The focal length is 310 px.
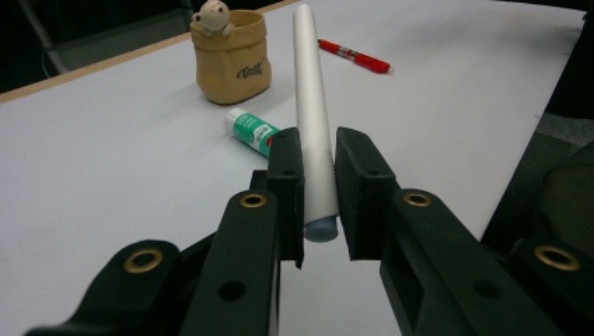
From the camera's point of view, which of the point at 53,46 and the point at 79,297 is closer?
the point at 79,297

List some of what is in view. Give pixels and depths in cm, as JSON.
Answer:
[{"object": "white pen", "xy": [311, 105], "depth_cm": 12.8}]

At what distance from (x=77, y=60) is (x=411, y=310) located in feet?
6.19

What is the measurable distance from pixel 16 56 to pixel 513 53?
1.91 metres

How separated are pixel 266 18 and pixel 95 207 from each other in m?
0.49

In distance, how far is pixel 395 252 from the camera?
0.255ft

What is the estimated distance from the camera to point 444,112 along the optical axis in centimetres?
29.8

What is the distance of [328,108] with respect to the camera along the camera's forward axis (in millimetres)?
319

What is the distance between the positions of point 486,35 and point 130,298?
0.55 meters

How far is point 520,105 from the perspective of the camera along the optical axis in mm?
300

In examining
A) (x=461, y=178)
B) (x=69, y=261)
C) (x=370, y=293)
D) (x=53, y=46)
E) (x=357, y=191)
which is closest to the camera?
(x=357, y=191)

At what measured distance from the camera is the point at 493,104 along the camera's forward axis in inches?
12.00

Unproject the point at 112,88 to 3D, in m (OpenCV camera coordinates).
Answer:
(-0.237, -0.102, 0.390)

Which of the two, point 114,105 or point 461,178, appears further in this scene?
point 114,105

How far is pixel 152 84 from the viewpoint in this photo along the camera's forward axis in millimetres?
390

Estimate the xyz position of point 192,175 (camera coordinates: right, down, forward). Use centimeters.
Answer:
(-8.5, 0.6, 24.9)

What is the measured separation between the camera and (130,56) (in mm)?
526

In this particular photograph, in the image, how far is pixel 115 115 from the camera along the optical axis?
33.5 centimetres
